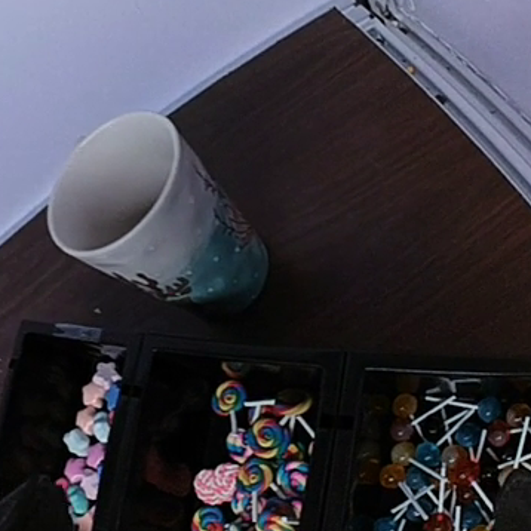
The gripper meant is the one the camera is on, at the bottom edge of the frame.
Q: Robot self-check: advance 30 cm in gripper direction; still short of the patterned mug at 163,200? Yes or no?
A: No
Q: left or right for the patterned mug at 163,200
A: Left
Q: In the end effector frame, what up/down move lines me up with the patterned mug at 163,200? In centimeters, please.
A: 0.9 cm up
